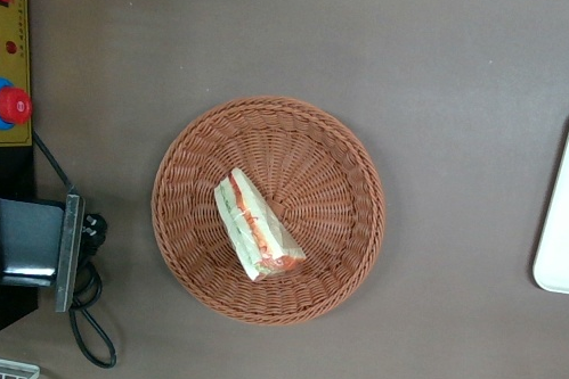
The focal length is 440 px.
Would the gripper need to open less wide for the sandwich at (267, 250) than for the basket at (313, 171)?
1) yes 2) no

1

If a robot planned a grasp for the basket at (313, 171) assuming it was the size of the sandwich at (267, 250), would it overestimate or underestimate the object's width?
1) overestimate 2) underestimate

2

